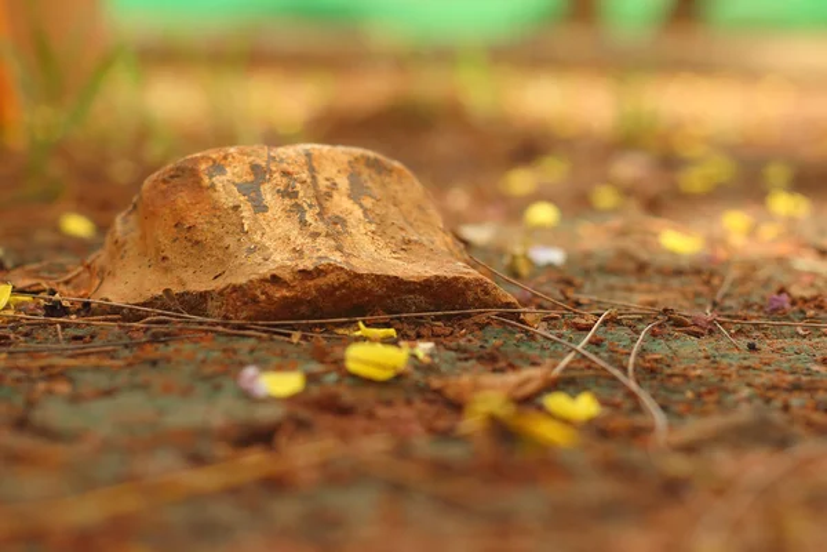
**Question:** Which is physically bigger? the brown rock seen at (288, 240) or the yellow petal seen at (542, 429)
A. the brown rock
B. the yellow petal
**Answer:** A.

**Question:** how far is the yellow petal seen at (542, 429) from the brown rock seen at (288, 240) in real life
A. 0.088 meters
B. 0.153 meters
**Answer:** A.

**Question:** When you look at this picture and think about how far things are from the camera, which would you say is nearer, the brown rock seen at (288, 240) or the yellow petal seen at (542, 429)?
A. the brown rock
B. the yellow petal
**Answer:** B.

